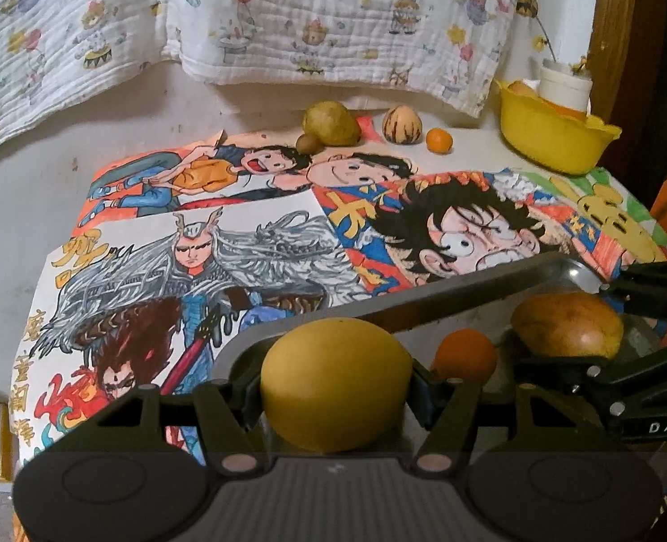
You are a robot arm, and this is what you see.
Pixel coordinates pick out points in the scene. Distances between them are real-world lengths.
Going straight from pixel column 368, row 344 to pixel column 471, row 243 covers 18 cm.
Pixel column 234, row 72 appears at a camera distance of 27 cm.
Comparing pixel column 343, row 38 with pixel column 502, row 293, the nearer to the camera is pixel column 502, row 293.
